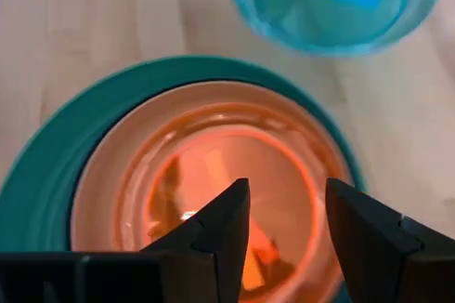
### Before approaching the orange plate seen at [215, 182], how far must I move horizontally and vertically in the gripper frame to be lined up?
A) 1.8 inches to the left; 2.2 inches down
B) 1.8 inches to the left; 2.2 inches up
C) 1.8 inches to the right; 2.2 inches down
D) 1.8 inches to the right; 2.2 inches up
A

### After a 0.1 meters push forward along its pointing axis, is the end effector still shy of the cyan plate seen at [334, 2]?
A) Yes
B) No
A

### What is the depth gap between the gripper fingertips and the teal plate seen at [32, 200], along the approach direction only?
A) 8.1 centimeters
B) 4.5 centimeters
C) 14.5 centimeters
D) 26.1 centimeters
A

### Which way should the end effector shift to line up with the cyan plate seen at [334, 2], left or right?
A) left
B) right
B

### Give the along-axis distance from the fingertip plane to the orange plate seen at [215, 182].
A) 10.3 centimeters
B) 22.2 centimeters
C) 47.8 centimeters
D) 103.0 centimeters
A

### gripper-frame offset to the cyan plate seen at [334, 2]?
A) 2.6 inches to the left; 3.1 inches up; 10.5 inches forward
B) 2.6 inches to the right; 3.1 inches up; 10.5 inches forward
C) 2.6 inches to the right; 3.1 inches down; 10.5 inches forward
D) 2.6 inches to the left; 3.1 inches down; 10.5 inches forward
B

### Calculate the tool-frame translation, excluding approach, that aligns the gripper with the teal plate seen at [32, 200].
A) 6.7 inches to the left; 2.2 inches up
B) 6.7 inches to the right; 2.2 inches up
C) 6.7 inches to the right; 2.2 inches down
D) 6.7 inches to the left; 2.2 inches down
D

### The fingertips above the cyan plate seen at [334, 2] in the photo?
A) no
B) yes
A

